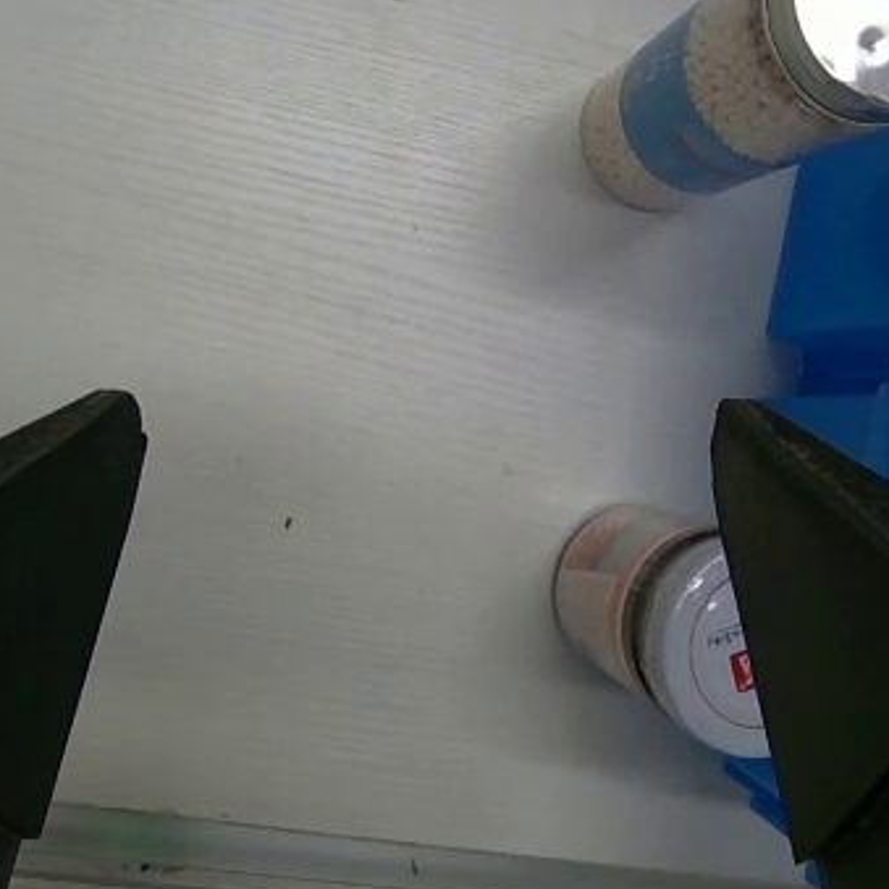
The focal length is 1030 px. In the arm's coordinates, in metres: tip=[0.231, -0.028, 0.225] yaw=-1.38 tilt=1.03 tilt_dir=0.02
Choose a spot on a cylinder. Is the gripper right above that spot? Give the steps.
Cylinder: at (853, 30)
Spot straight below the gripper: (278, 425)
Gap right in the picture ~ 0.123 m
Gap up in the picture ~ 0.095 m
Picture right, in the arm's axes = (cos(yaw), sin(yaw)) = (cos(-1.38), sin(-1.38)) = (0.190, -0.982)
Picture up, in the arm's axes = (-sin(yaw), cos(yaw)) = (0.982, 0.190)
Move = gap right * picture right + gap up * picture up = 0.123 * (0.190, -0.982) + 0.095 * (0.982, 0.190) = (0.117, -0.103) m
New position = tip + move = (0.231, -0.028) + (0.117, -0.103) = (0.348, -0.131) m
Length of the move = sqrt(0.117**2 + (-0.103)**2) = 0.156 m
Lined up (within 0.02 m)? 0.156 >= 0.02, so no
